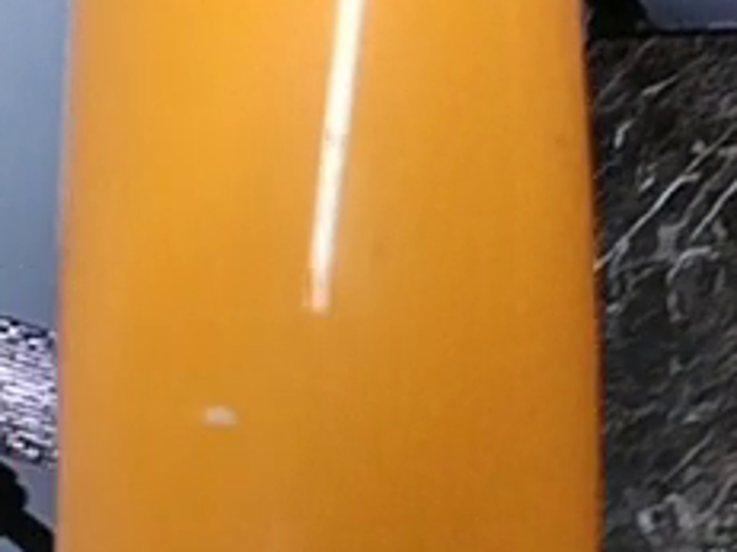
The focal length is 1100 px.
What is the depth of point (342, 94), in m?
0.066
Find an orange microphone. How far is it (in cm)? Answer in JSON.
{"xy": [336, 467], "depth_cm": 6.5}
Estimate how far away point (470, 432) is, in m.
0.067
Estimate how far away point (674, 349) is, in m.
0.553
